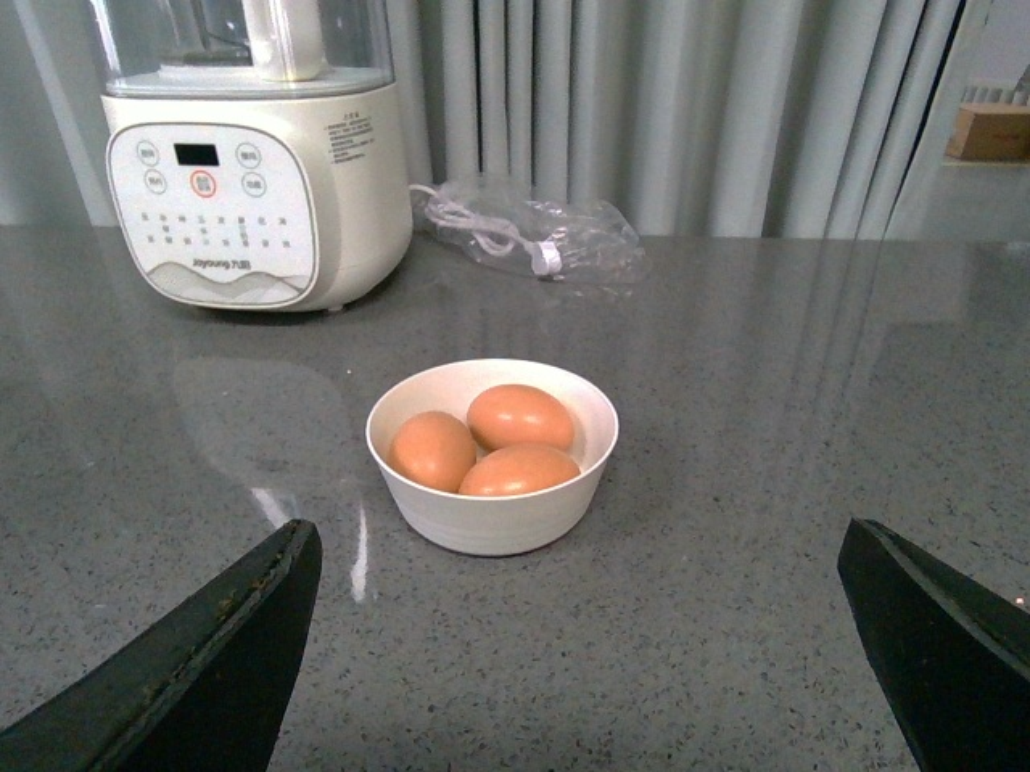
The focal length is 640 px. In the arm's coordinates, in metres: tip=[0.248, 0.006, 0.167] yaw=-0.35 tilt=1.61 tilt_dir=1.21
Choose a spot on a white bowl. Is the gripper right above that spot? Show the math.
White bowl: at (462, 523)
Going straight down, the gripper lands: below the picture
Offset right in the picture ~ -0.032 m
Offset up in the picture ~ 0.135 m
Picture right, in the arm's axes = (cos(yaw), sin(yaw)) = (cos(-0.35), sin(-0.35)) = (0.939, -0.343)
Picture up, in the arm's axes = (-sin(yaw), cos(yaw)) = (0.343, 0.939)
Move = offset right * picture right + offset up * picture up = -0.032 * (0.939, -0.343) + 0.135 * (0.343, 0.939) = (0.016, 0.138) m
Target = tip + move = (0.248, 0.006) + (0.016, 0.138) = (0.264, 0.144) m
Distance to move = sqrt(0.016**2 + 0.138**2) = 0.139 m
Lined up (within 0.02 m)? 0.139 >= 0.02, so no
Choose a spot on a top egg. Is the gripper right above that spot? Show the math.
Top egg: at (512, 414)
Going straight down, the gripper lands: below the picture
Offset right in the picture ~ -0.011 m
Offset up in the picture ~ 0.206 m
Picture right, in the arm's axes = (cos(yaw), sin(yaw)) = (cos(-0.35), sin(-0.35)) = (0.939, -0.343)
Picture up, in the arm's axes = (-sin(yaw), cos(yaw)) = (0.343, 0.939)
Move = offset right * picture right + offset up * picture up = -0.011 * (0.939, -0.343) + 0.206 * (0.343, 0.939) = (0.060, 0.197) m
Target = tip + move = (0.248, 0.006) + (0.060, 0.197) = (0.308, 0.203) m
Distance to move = sqrt(0.060**2 + 0.197**2) = 0.206 m
Lined up (within 0.02 m)? 0.206 >= 0.02, so no
